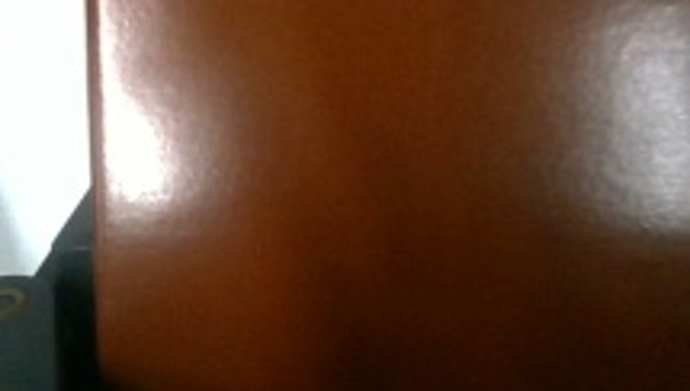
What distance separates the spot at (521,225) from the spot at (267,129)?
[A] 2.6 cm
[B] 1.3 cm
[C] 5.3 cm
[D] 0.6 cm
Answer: A
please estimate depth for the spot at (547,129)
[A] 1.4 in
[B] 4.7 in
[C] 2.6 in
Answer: C
